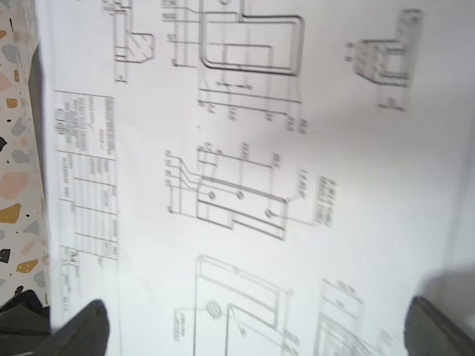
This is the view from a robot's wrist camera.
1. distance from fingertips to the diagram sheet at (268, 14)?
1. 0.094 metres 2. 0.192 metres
1
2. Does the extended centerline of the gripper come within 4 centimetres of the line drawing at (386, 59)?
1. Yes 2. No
2
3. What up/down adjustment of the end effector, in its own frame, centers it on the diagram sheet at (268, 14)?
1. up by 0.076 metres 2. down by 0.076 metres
1
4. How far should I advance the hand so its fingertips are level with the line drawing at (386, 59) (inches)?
1.2 inches
